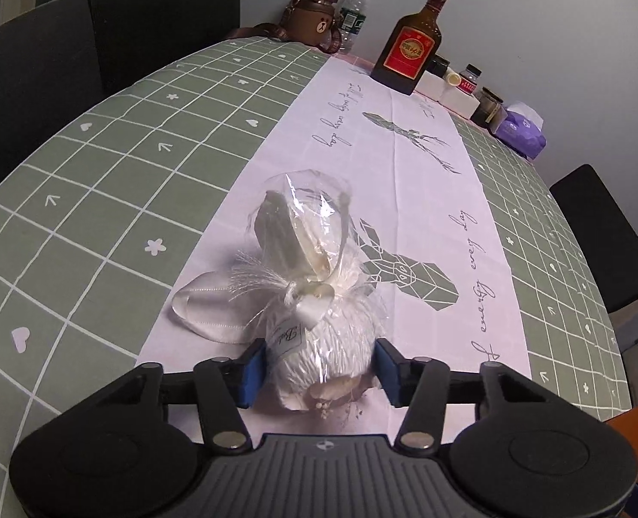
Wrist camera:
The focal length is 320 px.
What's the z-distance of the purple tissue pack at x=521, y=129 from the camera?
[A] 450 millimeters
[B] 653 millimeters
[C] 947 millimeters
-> B
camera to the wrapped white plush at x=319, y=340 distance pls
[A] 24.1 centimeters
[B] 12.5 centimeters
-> B
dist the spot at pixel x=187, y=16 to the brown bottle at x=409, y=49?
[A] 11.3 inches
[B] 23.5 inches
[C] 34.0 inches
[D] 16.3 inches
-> D
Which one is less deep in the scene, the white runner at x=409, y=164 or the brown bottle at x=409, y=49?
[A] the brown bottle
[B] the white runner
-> B
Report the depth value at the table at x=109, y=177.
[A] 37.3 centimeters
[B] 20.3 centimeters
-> B
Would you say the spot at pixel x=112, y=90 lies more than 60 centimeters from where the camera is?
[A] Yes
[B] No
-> B
